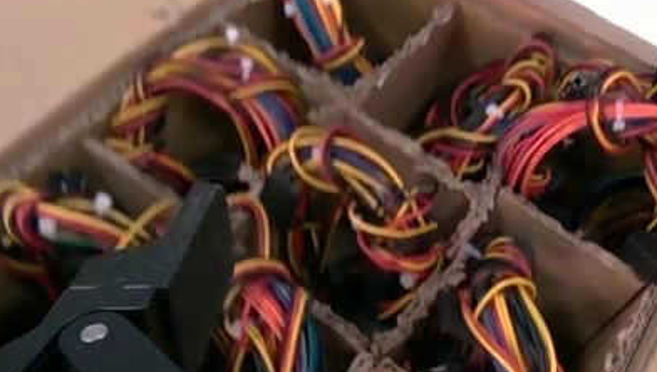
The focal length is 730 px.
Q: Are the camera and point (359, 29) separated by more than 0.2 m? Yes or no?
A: Yes.
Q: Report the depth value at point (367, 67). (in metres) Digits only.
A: 0.369
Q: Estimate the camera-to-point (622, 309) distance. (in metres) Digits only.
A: 0.325
